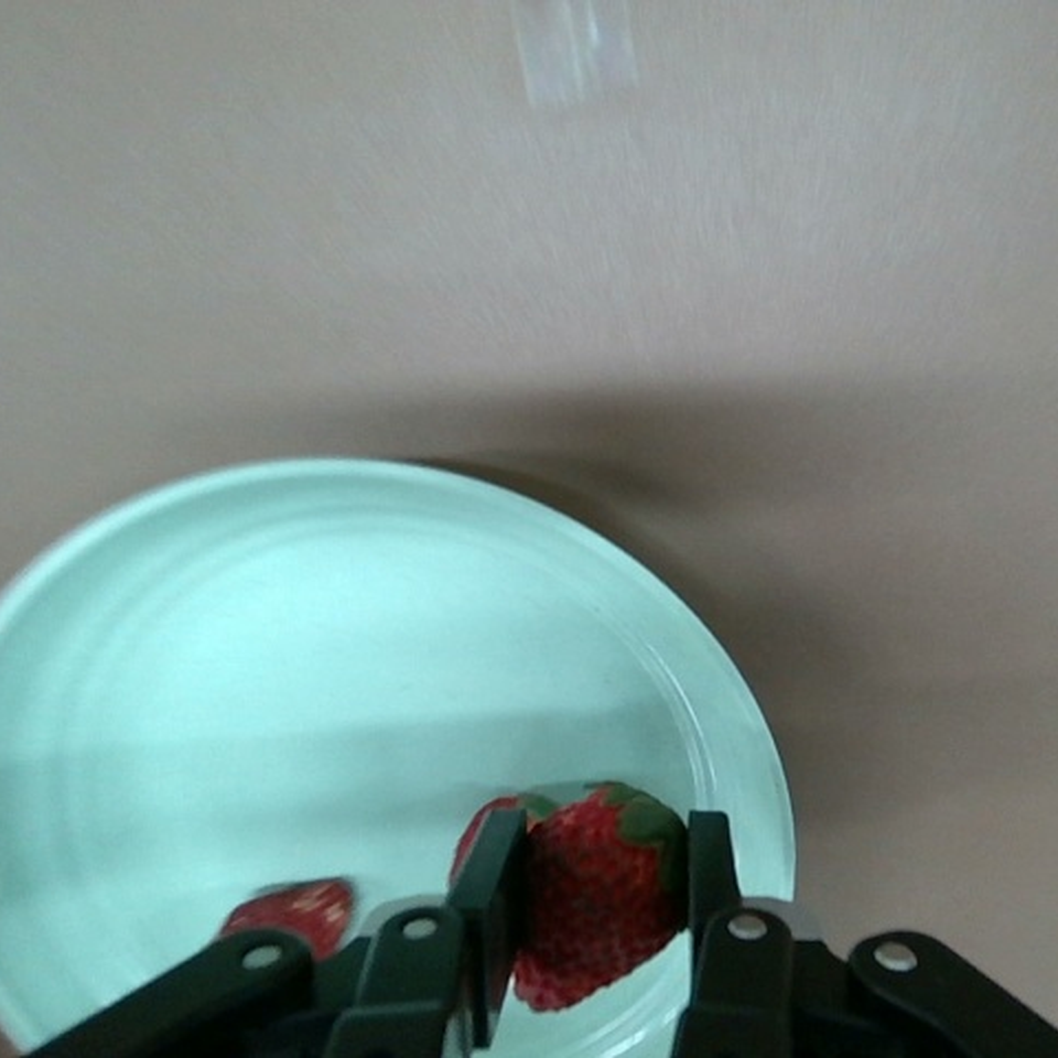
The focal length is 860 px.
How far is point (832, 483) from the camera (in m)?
0.200
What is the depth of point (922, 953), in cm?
10.9
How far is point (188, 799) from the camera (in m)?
0.212
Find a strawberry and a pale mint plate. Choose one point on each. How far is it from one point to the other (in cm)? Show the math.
Strawberry: at (314, 909), depth ≈ 21.0 cm
Pale mint plate: at (276, 671), depth ≈ 20.4 cm
Offset in the image plane ≈ 6.0 cm
Depth offset = 21.0 - 20.4 = 0.6 cm
Total distance = √(offset in the image plane² + depth offset²) = √(6.0² + 0.6²) = 6.0 cm
